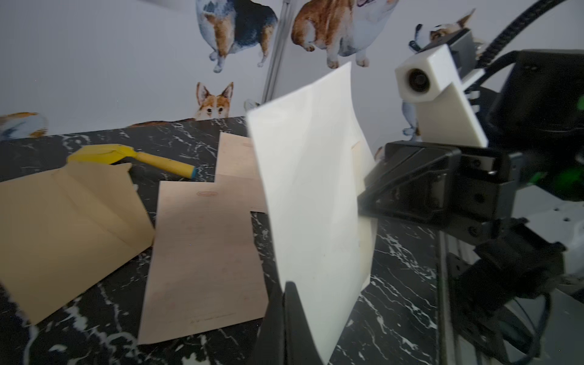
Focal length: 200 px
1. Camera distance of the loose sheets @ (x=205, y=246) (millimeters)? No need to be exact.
298
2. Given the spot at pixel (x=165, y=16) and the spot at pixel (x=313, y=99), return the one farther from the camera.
spot at pixel (x=165, y=16)
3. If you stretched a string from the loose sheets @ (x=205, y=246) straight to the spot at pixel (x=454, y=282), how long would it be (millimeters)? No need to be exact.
454
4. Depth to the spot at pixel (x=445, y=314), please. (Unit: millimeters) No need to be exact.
334
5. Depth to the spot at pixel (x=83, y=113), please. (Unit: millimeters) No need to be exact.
428
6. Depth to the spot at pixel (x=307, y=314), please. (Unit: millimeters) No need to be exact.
109
